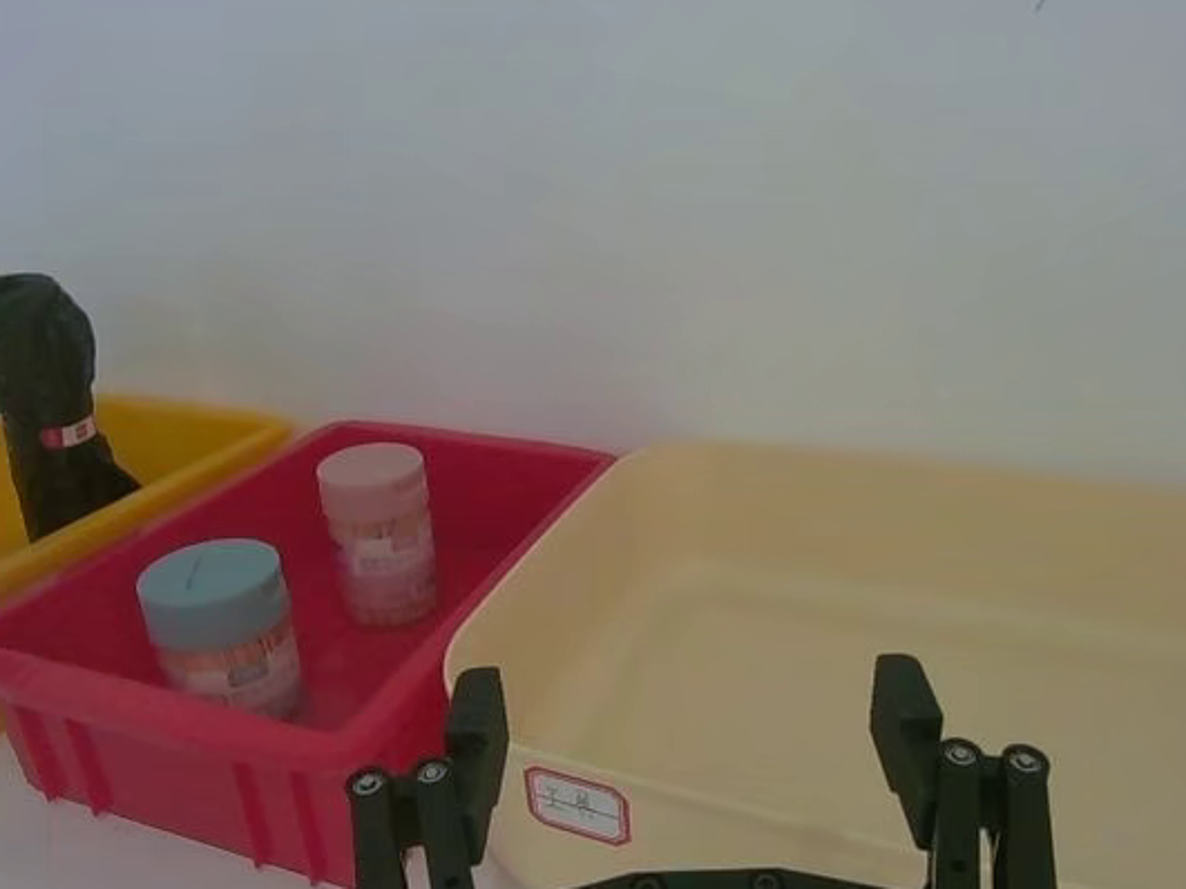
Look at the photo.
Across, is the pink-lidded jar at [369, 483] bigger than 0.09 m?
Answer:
Nope.
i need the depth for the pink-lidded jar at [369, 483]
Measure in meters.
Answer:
0.402 m.
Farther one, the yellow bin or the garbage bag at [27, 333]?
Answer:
The yellow bin is further away.
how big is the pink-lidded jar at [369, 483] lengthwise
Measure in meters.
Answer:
It's 0.088 m long.
